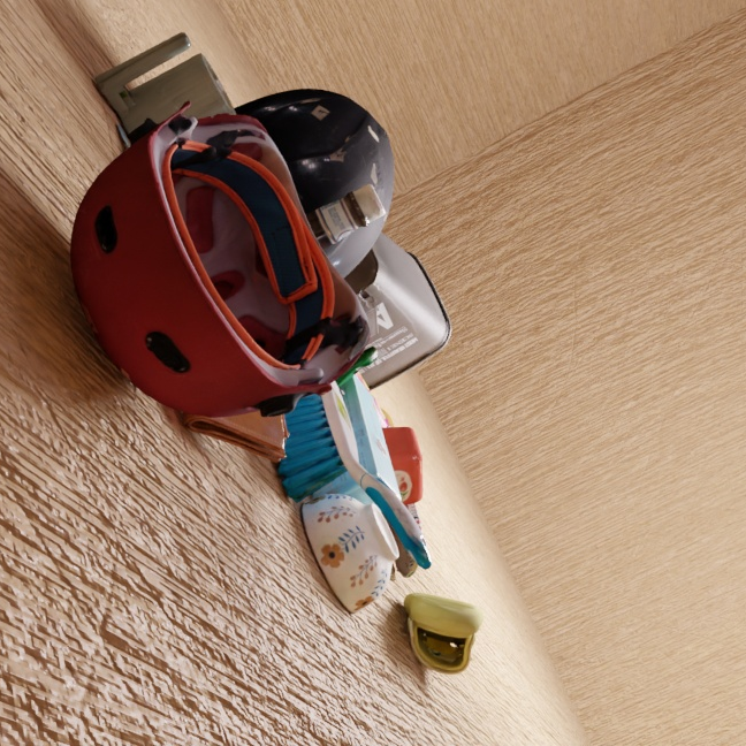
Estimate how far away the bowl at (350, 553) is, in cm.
99.0
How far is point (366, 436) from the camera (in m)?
1.085
